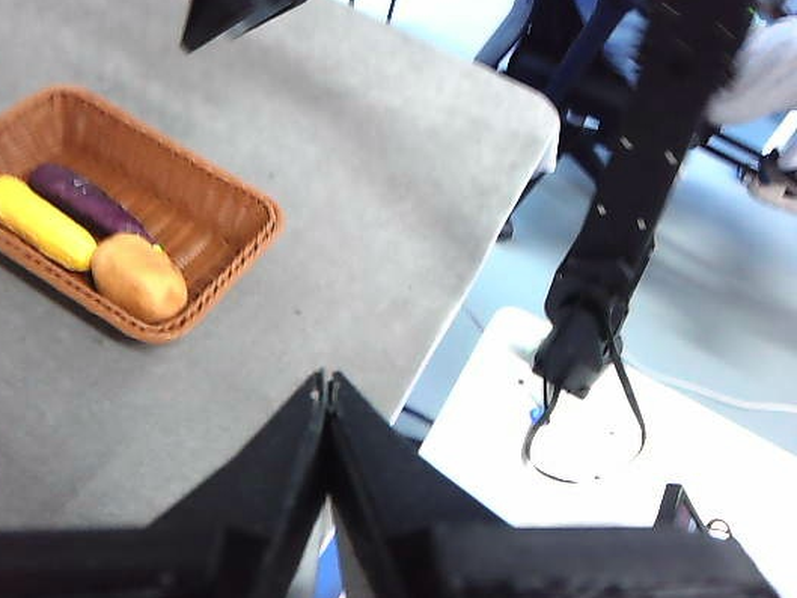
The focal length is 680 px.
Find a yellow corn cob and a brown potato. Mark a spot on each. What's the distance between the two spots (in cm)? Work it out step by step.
Yellow corn cob: pixel (8, 199), depth ≈ 58.6 cm
Brown potato: pixel (136, 274), depth ≈ 57.7 cm
Difference in the image plane ≈ 12.8 cm
Depth difference = 58.6 − 57.7 = 0.9 cm
Total distance = √(difference in the image plane² + depth difference²) = √(12.8² + 0.9²) = 12.8 cm
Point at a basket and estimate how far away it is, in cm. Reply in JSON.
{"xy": [210, 219], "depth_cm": 68.5}
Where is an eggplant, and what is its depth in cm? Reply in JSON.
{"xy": [82, 199], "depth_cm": 61.4}
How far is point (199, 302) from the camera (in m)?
0.581
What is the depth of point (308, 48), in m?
0.936
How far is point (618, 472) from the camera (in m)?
0.612
